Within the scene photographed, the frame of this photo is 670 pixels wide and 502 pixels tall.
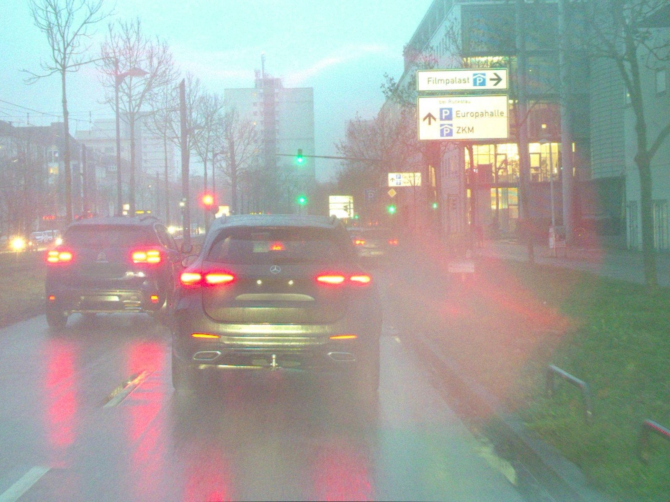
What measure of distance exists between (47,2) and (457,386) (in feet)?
87.8

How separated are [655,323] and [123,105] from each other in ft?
110

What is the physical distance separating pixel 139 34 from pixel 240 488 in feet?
130

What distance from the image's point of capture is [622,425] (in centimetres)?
962

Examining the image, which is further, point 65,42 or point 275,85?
point 65,42

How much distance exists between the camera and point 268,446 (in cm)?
1175

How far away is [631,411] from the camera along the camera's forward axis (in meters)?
10.2

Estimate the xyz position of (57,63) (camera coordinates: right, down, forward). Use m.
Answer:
(-7.02, -4.71, 36.22)

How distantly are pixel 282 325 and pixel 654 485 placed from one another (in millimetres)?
4921

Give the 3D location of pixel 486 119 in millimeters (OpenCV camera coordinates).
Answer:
(3287, -2842, 31172)

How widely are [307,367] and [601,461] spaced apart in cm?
394

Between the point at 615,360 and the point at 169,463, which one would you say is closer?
the point at 169,463

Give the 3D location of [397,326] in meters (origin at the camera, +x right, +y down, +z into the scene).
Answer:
(0.51, 0.62, 11.86)

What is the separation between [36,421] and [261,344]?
1.99m

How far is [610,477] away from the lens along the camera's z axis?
7.59 meters

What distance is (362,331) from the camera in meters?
11.8

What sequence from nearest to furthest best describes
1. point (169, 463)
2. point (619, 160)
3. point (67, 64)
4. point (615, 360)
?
point (169, 463) → point (615, 360) → point (619, 160) → point (67, 64)

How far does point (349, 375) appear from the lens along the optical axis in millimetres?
11796

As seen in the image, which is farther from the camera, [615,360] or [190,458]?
[615,360]

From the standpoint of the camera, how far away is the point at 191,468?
11.7 m

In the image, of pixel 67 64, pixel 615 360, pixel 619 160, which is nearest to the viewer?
pixel 615 360

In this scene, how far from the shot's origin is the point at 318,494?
11748 mm

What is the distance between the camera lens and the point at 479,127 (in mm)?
31180
